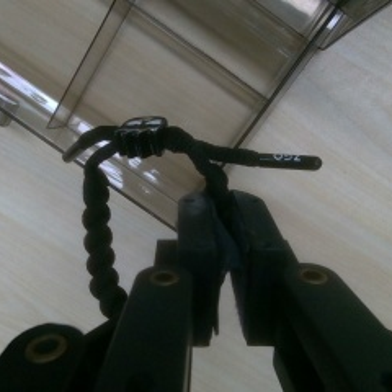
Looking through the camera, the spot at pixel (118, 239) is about 18.4 cm away.
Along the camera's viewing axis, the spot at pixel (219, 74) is 16.2 cm out.
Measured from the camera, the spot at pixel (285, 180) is 17.2 cm away.
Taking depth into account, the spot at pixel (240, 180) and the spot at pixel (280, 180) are 1.9 cm apart.
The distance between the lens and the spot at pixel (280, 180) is 17.2 cm.
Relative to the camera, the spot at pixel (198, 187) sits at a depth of 17.5 cm.
